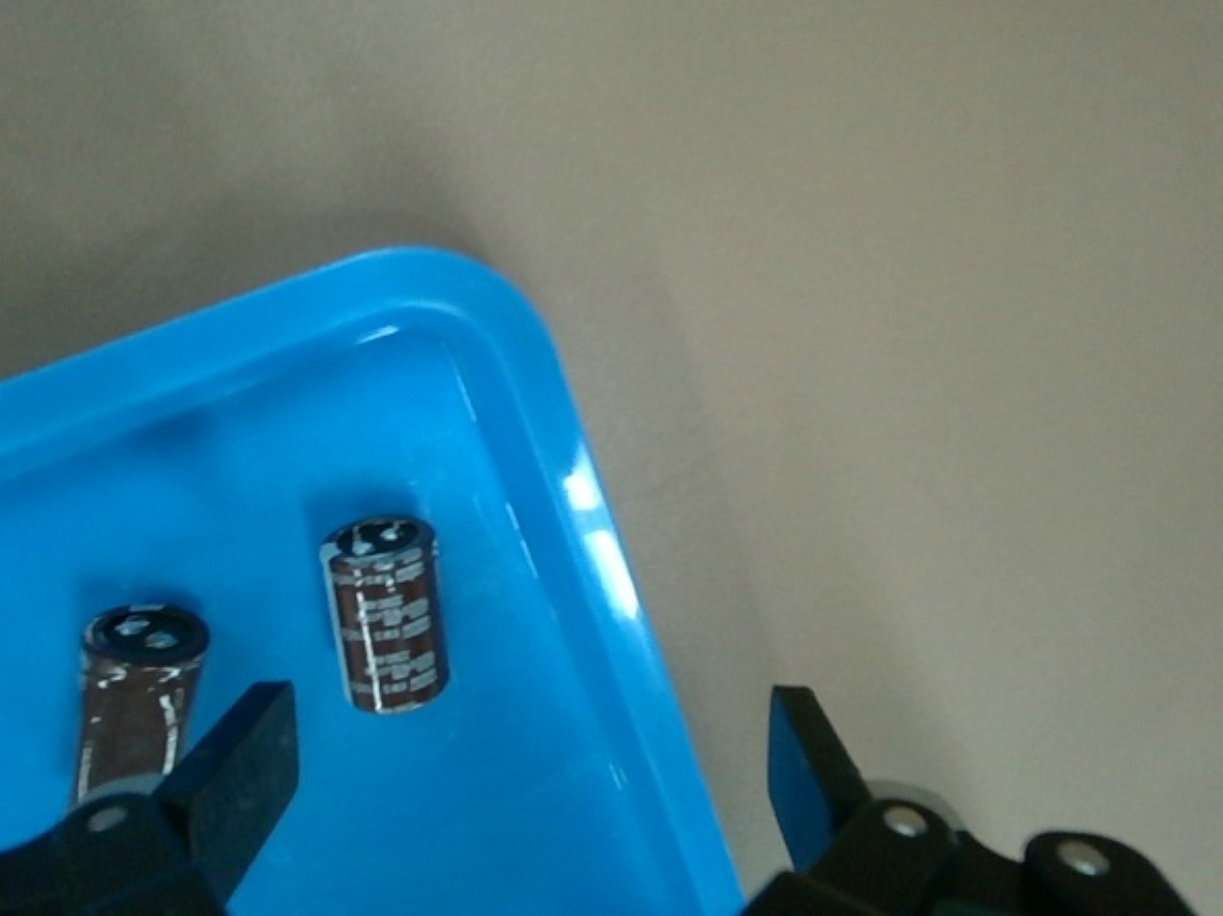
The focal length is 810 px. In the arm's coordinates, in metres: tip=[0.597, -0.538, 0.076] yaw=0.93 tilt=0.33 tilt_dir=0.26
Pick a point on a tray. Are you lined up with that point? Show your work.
Tray: at (535, 440)
Going straight down, the gripper lands at: (479, 567)
Gap right in the picture: about 0.013 m
Gap up in the picture: about 0.047 m
Picture right, in the arm's axes = (cos(yaw), sin(yaw)) = (cos(0.93), sin(0.93)) = (0.598, 0.802)
Picture up, in the arm's axes = (-sin(yaw), cos(yaw)) = (-0.802, 0.598)
Move = gap right * picture right + gap up * picture up = 0.013 * (0.598, 0.802) + 0.047 * (-0.802, 0.598) = (-0.030, 0.039) m
New position = tip + move = (0.597, -0.538) + (-0.030, 0.039) = (0.567, -0.499) m
Distance to move = sqrt((-0.030)^2 + 0.039^2) = 0.049 m
Lined up (within 0.02 m)? 0.049 >= 0.02, so no
